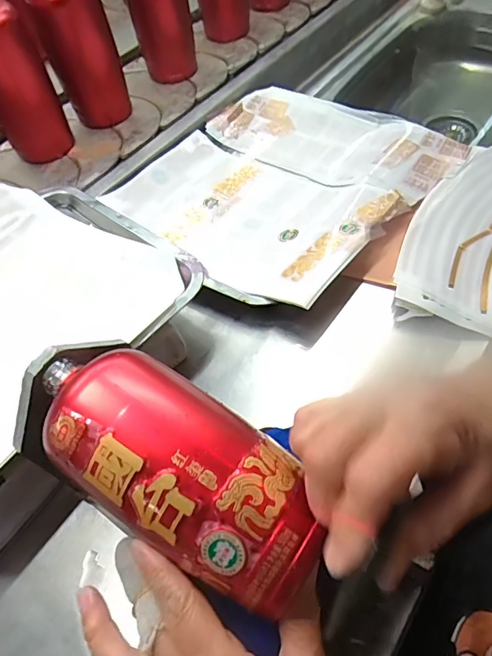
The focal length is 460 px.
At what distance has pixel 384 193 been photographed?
490mm

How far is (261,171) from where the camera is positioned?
58.5 cm

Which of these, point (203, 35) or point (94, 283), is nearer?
point (94, 283)

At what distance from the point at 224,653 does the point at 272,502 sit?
71 millimetres

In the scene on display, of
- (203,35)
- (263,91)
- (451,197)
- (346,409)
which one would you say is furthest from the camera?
(203,35)

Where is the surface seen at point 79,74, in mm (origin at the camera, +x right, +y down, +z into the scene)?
(-221, -338, 638)

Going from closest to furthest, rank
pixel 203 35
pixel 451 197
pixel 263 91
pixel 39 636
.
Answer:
pixel 39 636, pixel 451 197, pixel 263 91, pixel 203 35

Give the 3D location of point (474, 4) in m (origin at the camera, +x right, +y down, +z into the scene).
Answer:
(0.396, -0.557, 0.785)

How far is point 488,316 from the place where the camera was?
39.8 cm

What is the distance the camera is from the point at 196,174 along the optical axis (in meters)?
0.595

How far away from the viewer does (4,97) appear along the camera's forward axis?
1.898 feet

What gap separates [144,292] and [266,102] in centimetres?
39.9

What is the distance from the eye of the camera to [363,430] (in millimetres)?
187

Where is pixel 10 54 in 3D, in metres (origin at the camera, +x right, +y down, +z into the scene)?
(-0.266, -0.309, 0.546)

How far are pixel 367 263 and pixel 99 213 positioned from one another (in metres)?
0.282

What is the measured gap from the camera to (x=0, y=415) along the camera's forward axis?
369mm

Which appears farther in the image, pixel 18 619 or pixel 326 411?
pixel 18 619

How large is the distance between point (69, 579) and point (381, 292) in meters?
0.363

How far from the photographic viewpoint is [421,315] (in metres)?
0.413

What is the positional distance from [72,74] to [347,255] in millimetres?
471

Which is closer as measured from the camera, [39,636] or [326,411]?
[326,411]

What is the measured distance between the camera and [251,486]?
229 millimetres

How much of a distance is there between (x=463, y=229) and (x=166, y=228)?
1.100 feet
